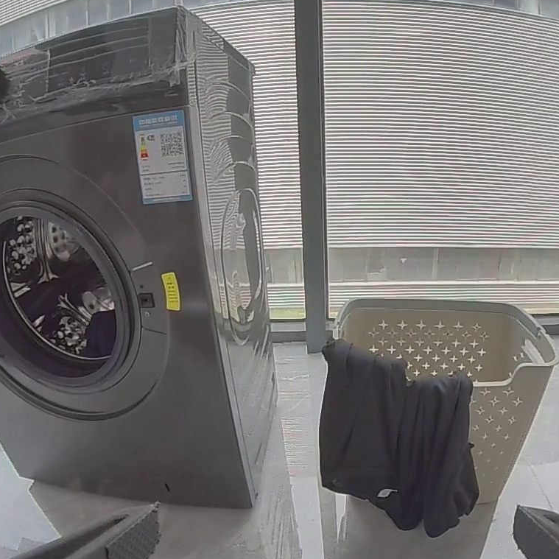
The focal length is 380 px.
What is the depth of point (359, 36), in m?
0.990
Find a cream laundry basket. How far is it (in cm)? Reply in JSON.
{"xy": [495, 344], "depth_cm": 78.0}
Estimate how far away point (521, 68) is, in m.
1.018
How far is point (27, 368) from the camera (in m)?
0.575
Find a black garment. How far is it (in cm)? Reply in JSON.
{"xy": [392, 434], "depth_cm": 56.8}
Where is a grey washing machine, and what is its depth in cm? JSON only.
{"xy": [127, 320], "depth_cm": 52.2}
